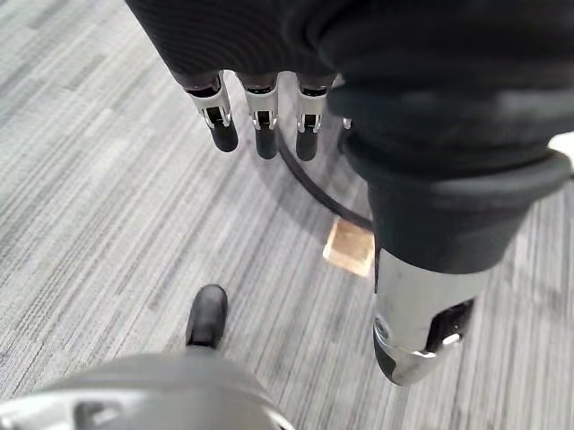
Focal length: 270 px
Operator: Length of the straight line joining the surface at (x=224, y=296) and the surface at (x=195, y=209) in cm?
Robot: 19.6 cm.
Operator: How far are the surface at (x=107, y=42) and the surface at (x=372, y=181) from each other in cm?
Robot: 86.1 cm.
Operator: Need depth of the surface at (x=195, y=209) from the camera. Give it in cm.
Robot: 58.2 cm.
